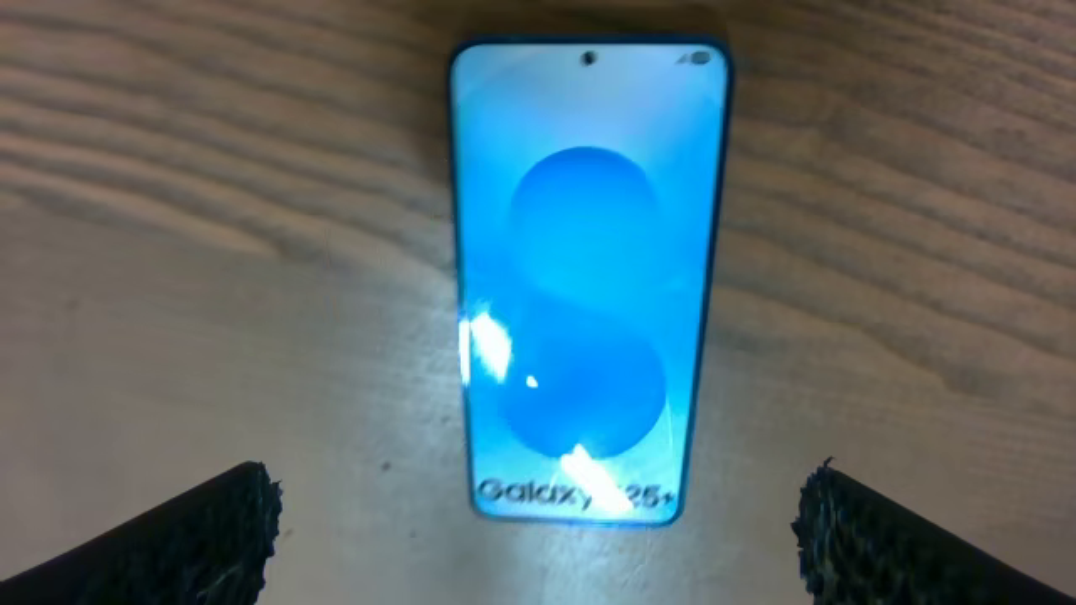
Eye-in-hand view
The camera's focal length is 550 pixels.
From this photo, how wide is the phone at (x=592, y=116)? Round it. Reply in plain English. The physical width of the phone at (x=592, y=116) comes out to 0.07 metres.
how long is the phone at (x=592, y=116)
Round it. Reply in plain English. The longest side of the phone at (x=592, y=116) is approximately 0.16 metres.
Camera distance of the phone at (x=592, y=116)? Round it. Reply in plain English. The distance from the camera to the phone at (x=592, y=116) is 0.15 metres.
